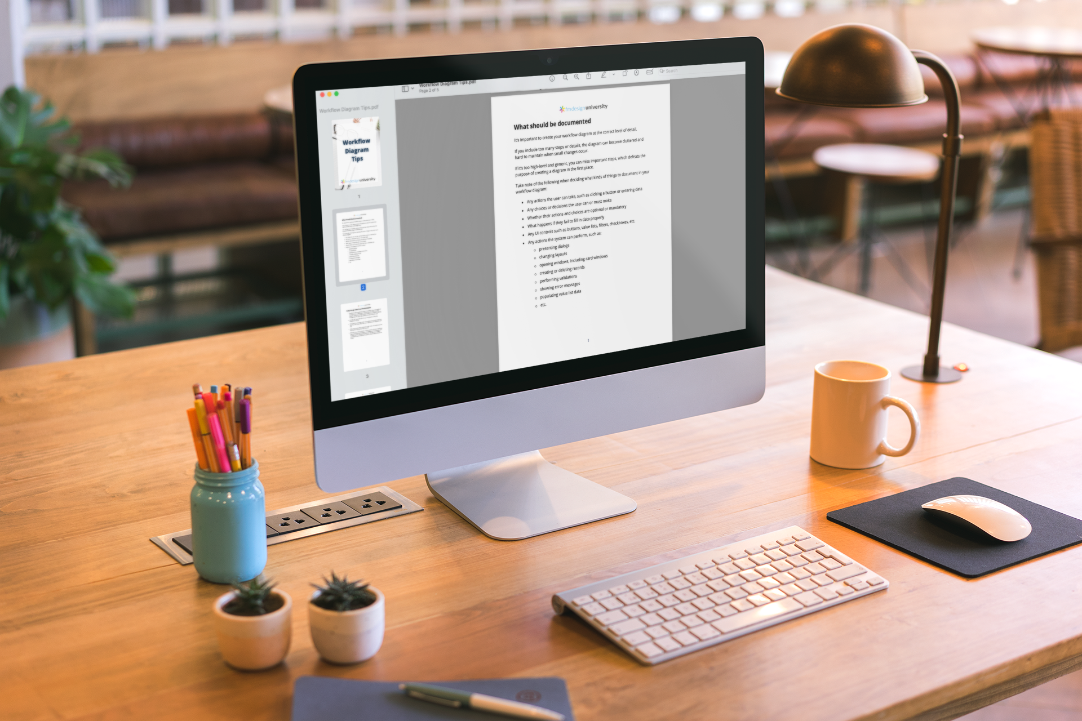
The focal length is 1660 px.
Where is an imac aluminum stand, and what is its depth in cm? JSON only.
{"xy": [525, 496], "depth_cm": 158.5}
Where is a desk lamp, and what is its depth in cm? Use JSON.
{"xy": [884, 85], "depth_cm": 168.1}
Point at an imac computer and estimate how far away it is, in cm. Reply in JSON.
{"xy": [527, 263], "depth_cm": 151.3}
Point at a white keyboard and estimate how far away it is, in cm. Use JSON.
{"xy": [717, 593], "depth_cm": 141.6}
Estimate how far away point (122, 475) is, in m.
1.633
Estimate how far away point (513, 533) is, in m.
1.522
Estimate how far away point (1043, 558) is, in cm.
148.9
